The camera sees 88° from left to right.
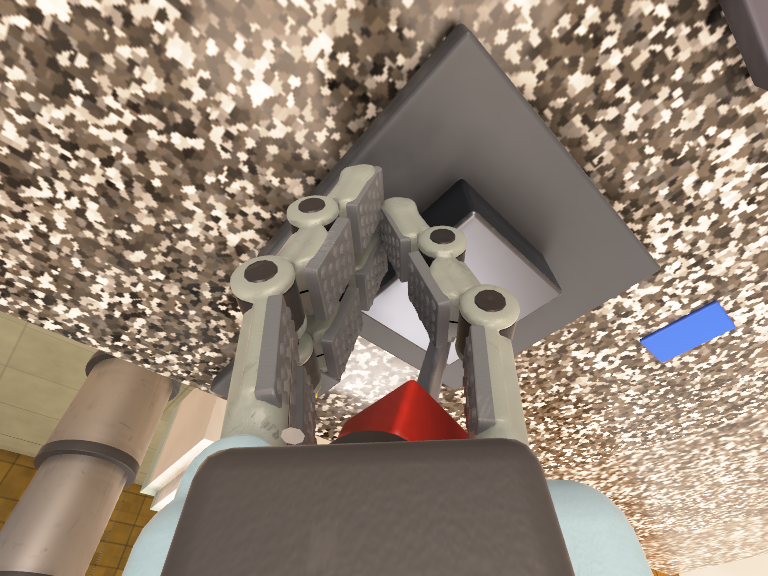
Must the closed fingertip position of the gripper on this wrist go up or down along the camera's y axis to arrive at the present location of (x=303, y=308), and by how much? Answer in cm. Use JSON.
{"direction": "down", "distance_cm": 2.6}

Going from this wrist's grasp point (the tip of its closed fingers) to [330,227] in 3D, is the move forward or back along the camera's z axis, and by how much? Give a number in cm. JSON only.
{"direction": "back", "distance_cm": 3.1}

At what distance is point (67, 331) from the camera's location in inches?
9.94

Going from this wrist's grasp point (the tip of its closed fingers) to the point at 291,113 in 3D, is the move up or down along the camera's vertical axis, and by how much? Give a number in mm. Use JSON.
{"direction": "up", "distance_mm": 53}

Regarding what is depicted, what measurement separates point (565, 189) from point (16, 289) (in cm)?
29.8

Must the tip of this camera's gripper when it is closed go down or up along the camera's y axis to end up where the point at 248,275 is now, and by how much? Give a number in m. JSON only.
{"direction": "down", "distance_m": 0.018}

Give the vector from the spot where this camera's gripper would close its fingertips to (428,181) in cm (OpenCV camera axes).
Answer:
(2.0, -2.5, 2.9)

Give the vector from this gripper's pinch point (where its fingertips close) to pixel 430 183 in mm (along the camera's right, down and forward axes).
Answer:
(21, -25, 29)

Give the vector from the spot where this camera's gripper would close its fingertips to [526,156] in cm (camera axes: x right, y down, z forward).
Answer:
(6.0, -3.4, 2.3)

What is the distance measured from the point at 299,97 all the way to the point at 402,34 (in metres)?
0.047

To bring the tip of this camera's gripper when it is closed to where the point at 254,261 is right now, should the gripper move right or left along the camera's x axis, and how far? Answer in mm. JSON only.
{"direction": "left", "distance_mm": 30}

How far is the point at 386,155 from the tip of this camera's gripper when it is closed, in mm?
40

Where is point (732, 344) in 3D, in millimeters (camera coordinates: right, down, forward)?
(245, 40, 282)

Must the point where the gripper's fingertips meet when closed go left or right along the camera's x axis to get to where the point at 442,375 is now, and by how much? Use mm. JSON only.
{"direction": "right", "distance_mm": 20}

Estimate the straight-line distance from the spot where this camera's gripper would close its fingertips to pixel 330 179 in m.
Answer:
0.048

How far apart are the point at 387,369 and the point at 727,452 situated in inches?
14.35

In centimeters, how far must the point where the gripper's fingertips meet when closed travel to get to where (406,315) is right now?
5.5

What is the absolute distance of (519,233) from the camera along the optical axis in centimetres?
19.1

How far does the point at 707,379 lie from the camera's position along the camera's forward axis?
0.309 metres

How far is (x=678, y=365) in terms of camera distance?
29.6 cm
